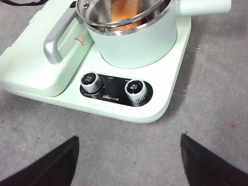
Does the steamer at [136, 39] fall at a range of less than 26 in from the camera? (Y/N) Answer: Y
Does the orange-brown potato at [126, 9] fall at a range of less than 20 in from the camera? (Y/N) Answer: Y
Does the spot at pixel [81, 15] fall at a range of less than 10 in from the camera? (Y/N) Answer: N
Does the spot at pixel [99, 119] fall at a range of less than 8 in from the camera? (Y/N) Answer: N
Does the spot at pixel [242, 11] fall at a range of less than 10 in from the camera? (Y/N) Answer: N
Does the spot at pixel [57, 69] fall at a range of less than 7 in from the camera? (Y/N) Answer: N
